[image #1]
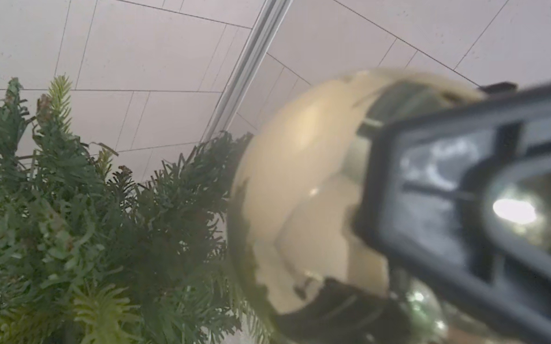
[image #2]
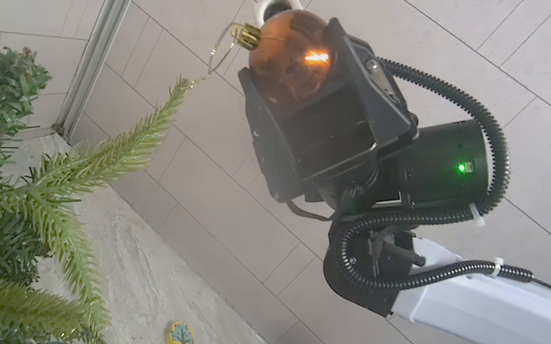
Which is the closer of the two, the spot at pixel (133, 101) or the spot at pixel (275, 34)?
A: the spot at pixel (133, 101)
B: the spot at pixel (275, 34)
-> B
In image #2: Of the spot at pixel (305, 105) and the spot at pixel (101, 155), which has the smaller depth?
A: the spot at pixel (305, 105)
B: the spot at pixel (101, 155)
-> B
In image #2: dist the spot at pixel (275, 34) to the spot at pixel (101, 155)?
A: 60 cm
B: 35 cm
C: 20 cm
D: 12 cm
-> D
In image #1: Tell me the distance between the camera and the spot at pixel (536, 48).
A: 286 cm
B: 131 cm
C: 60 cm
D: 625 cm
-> C
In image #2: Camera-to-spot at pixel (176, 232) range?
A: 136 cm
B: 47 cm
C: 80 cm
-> C
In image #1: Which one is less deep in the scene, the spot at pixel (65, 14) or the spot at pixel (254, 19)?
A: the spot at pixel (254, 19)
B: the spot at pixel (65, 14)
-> B
